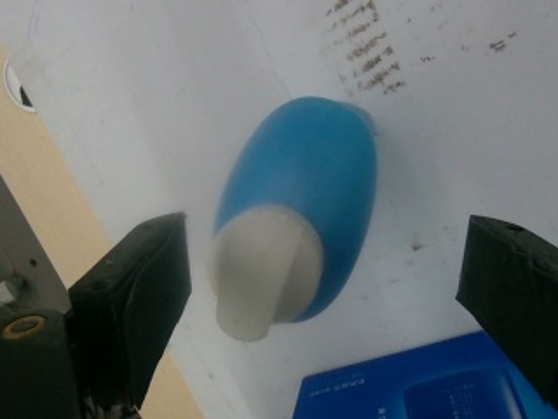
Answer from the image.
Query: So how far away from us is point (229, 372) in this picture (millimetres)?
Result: 350 mm.
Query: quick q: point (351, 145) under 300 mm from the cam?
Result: Yes.
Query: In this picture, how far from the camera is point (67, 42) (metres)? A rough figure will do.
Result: 0.31 m.
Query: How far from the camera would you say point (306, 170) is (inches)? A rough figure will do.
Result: 5 in.
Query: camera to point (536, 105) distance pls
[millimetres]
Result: 243 mm.
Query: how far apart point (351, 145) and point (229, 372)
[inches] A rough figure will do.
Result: 11 in.
